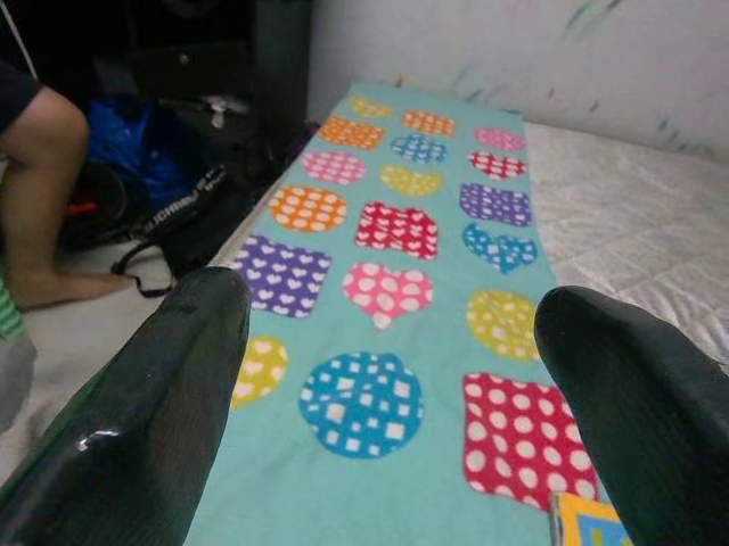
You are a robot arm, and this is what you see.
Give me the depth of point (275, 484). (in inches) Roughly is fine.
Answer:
It's 16 inches away.
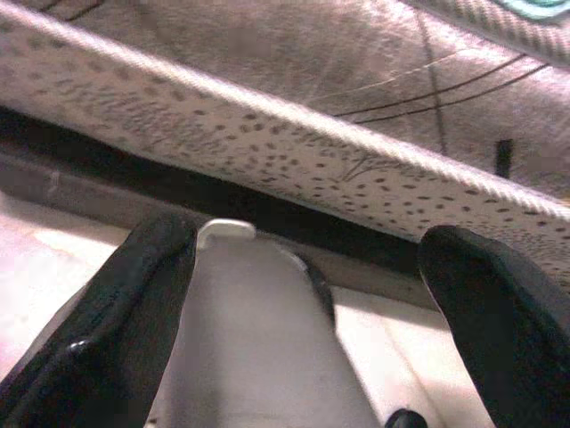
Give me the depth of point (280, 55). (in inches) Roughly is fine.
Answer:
It's 6 inches away.
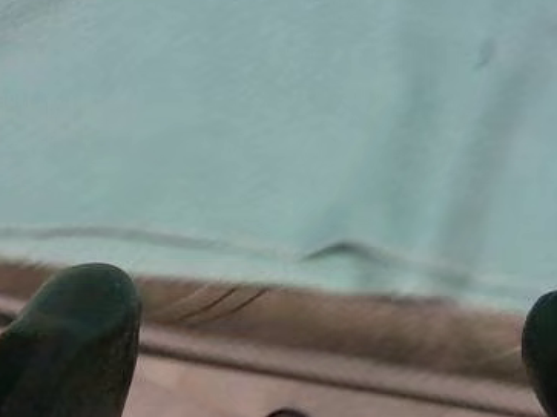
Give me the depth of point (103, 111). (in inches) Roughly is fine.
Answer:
It's 10 inches away.
